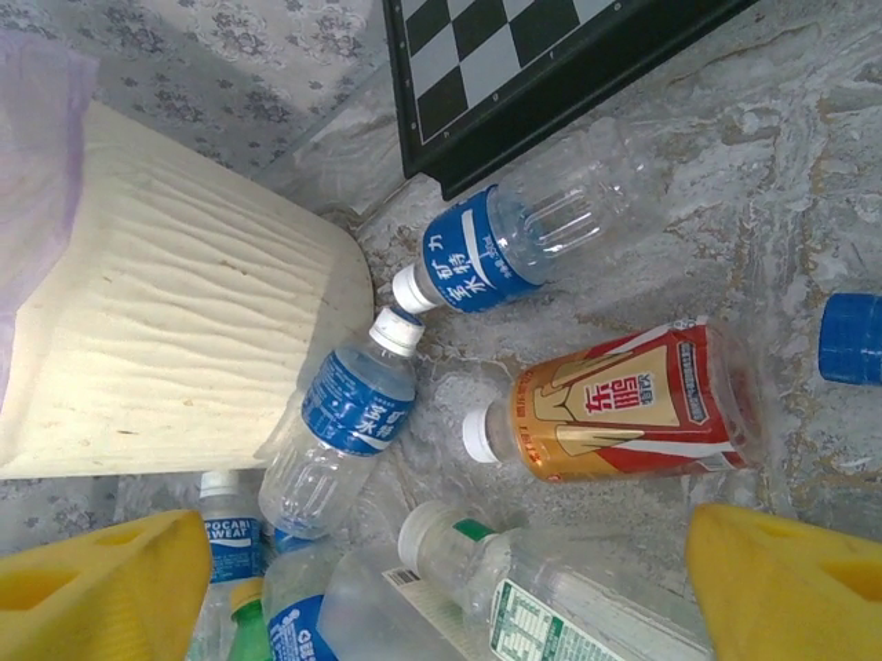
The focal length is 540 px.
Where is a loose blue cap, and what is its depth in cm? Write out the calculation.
Pixel: (848, 338)
Endpoints: (849, 294), (849, 383)
Size in pixels = 383 − 294 = 89 px
Actual size ≈ 3.1 cm
Depth = focal length × actual size ÷ size in pixels = 540 × 3.1 ÷ 89 = 18.8 cm
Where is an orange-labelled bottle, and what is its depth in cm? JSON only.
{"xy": [620, 406], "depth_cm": 21.2}
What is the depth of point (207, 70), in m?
0.506
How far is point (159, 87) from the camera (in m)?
0.518
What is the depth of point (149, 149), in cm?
31.2
